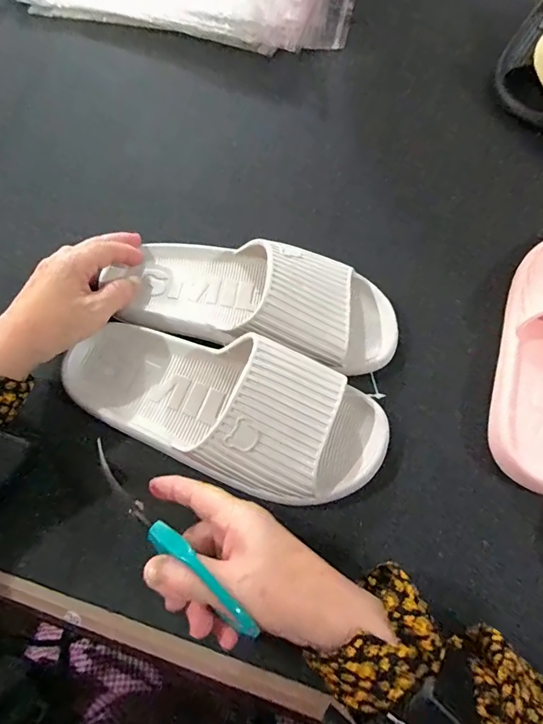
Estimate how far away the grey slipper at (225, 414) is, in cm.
33.3
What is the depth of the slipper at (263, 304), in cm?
37.1
